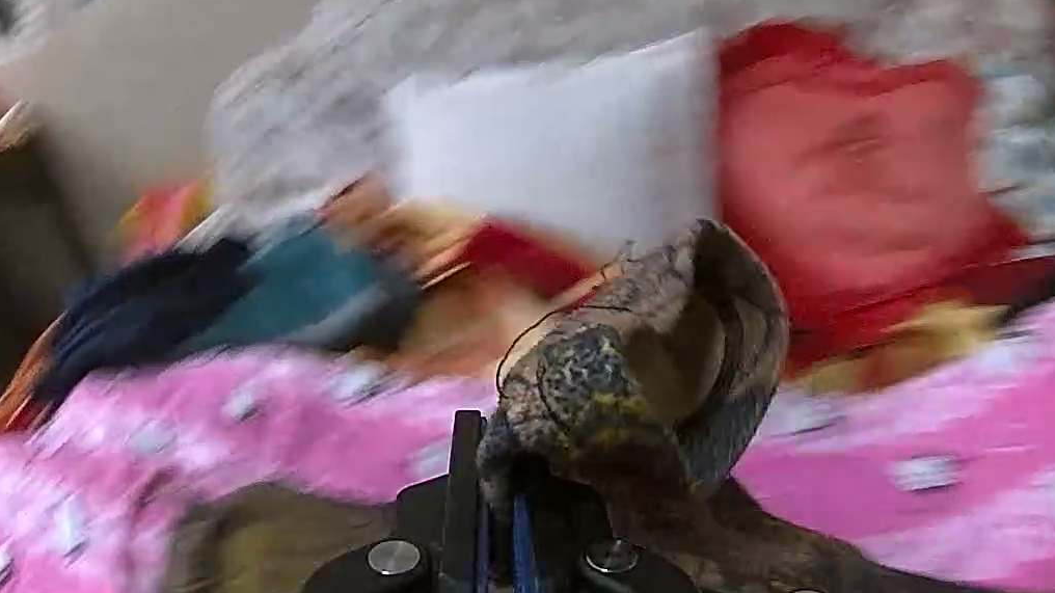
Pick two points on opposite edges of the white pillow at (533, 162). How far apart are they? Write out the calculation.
Actual size: about 40.7 cm
Endpoints: (391, 185), (715, 134)
Size in the image = sqrt((715 - 391)^2 + (185 - 134)^2) = 328 px
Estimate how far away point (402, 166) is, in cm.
81.0
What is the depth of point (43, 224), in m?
1.555
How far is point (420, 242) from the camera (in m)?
0.707
